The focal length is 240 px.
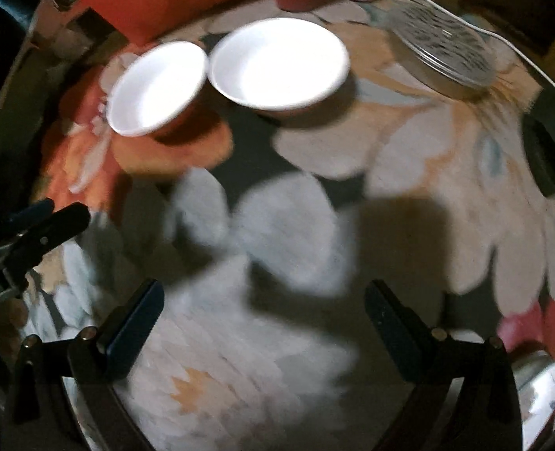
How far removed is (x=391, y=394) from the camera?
0.151 meters

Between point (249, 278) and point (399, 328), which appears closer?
point (399, 328)

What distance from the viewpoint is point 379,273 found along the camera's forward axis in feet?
0.553

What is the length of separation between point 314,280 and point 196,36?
1.061ft

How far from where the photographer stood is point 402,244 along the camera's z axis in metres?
0.168

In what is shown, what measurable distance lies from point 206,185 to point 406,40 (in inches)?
9.42

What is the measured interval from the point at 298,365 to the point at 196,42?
14.67 inches

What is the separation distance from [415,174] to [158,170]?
23.3 cm

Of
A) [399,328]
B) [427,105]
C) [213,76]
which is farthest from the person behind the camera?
[427,105]

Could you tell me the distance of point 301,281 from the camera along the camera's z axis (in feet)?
0.578

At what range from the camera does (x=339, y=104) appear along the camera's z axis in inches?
7.50

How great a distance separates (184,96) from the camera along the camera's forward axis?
0.195 meters

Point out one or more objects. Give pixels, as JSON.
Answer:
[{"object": "white cable", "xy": [526, 58]}, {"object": "stacked white plates", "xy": [539, 383]}, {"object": "round metal grated lid", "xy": [445, 52]}]

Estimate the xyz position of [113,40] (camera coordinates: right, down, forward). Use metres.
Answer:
(-0.306, -0.353, 0.273)

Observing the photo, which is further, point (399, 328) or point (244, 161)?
point (244, 161)

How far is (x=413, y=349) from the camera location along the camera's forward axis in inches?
2.57

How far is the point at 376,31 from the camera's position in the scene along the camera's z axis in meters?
0.197

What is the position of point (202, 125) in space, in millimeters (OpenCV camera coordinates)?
(-71, -95, 207)
